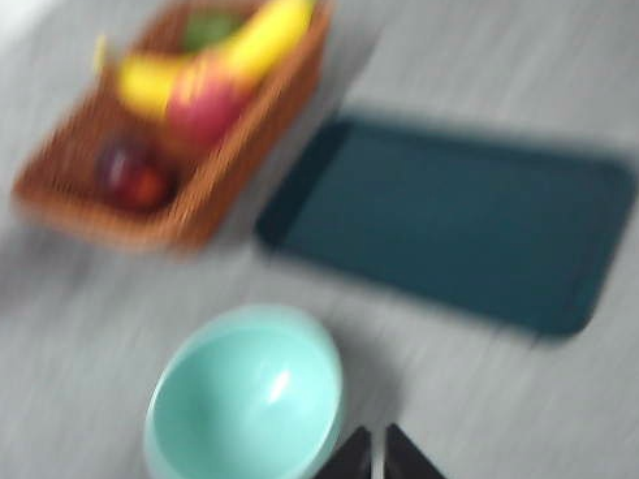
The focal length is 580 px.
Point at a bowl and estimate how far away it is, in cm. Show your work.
Location: (244, 408)
Edge pixels: (147, 411), (342, 411)
Size in the image = 342 - 147 = 195 px
Physical size ≈ 12.0 cm
Distance from the camera = focal length * physical size / size in the image = 580 * 12.0 / 195 = 35.7 cm
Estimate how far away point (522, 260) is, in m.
0.403
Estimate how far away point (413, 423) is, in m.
0.369
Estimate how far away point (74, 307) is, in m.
0.491
